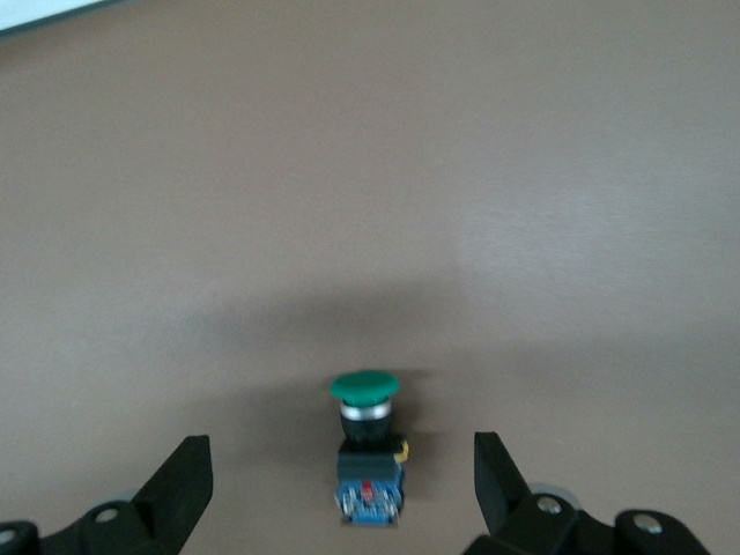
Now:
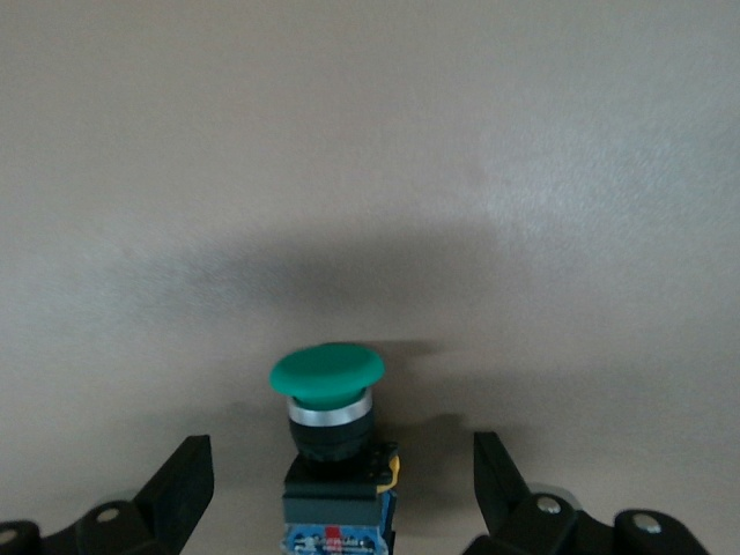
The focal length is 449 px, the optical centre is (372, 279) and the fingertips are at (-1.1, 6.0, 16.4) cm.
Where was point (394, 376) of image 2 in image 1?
[405, 390]
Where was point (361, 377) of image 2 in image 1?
[385, 390]
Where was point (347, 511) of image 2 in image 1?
[378, 472]
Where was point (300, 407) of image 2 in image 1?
[347, 407]
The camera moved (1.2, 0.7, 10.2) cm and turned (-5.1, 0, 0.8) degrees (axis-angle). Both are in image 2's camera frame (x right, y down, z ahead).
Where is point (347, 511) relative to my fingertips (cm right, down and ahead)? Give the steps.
Same point in image 1: (378, 472)
Lens distortion: small
Without the rotation = (378, 472) rotated by (5.1, 0, -0.8) degrees = (380, 426)
Parallax in y = 426 - 511 = -85 px
Pixels from centre = 426 - 279 = 147 px
Depth = (focal length * move down - pixels from centre * move ahead) / parallax = (449 * 0.7 - 147 * 10.2) / (-85) = (314.3 - 1499.4) / (-85) = -1185.1 / (-85) = 13.9 cm
Right of the camera = (x - centre x) * depth / focal length = (347 - 372) * 13.9 / 449 = -0.8 cm
Down from the camera = (y - centre y) * depth / focal length = (511 - 279) * 13.9 / 449 = 7.2 cm
From the fingertips = (right, down, depth) - fingertips = (-0.8, 7.2, 13.9) - (-1.1, 6.0, 16.4) = (0.3, 1.2, -2.5) cm
Between the fingers? maybe
